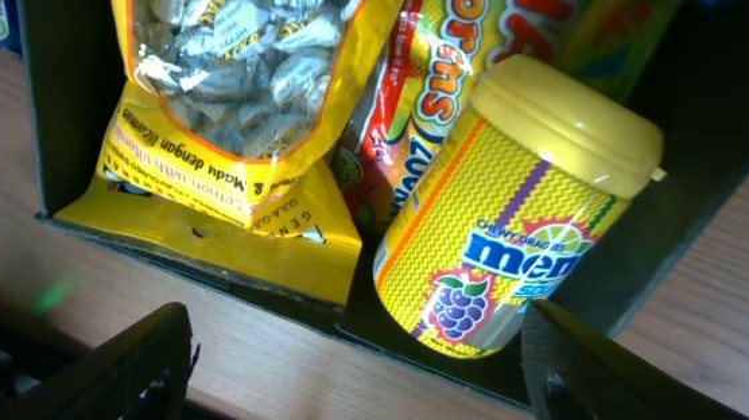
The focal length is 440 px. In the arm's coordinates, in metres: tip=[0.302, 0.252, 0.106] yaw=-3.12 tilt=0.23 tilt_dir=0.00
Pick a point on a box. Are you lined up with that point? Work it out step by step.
Box: at (709, 92)
Spot straight below the gripper: (402, 173)
Error right in the picture ≈ 0.084 m
Error up in the picture ≈ 0.043 m
Picture right, in the arm's axes = (cos(yaw), sin(yaw)) = (cos(-3.12), sin(-3.12)) = (-1.000, -0.022)
Picture up, in the arm's axes = (-sin(yaw), cos(yaw)) = (0.022, -1.000)
Move = error right · picture right + error up · picture up = 0.084 · (-1.000, -0.022) + 0.043 · (0.022, -1.000) = (-0.083, -0.045) m
New position = tip + move = (0.302, 0.252) + (-0.083, -0.045) = (0.219, 0.207) m
Distance to move = √((-0.083)² + (-0.045)²) = 0.094 m
Lined up (within 0.02 m)? 0.094 ≥ 0.02, so no
